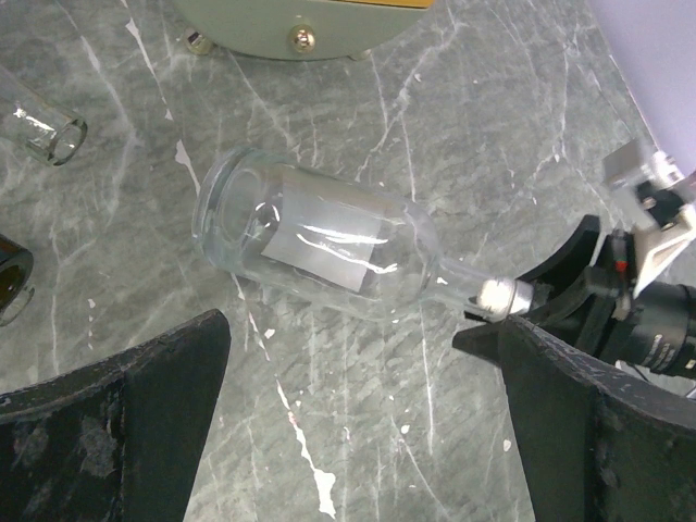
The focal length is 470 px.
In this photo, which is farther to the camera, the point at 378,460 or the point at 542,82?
the point at 542,82

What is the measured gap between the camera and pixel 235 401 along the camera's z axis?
363 millimetres

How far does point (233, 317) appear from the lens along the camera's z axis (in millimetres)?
379

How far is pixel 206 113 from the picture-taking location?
415 millimetres

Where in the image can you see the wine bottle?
[314,246]

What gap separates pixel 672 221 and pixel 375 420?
0.876 ft

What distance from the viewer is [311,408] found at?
380 millimetres

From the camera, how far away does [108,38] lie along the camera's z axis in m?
0.40

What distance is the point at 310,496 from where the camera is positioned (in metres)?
0.36

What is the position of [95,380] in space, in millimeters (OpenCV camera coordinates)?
(-46, 22, 89)

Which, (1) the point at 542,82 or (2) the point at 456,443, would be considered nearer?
(2) the point at 456,443

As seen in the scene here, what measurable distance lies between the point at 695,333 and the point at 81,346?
39.9 centimetres

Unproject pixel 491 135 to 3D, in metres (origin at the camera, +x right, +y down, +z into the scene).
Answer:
(0.162, -0.142, 0.520)

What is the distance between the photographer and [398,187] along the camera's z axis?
0.46 metres

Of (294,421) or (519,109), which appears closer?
(294,421)

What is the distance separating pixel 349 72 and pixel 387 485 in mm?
389

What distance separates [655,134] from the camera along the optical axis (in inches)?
25.06

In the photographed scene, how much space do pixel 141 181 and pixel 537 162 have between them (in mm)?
416
